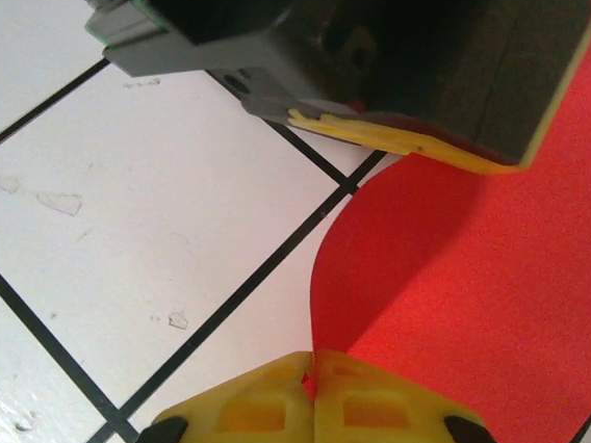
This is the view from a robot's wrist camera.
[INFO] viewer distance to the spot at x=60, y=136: 14.4 cm
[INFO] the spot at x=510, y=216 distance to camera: 13.4 cm
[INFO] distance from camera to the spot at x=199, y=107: 15.0 cm
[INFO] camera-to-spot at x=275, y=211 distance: 13.7 cm
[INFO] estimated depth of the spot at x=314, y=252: 13.3 cm
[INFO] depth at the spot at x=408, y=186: 13.6 cm
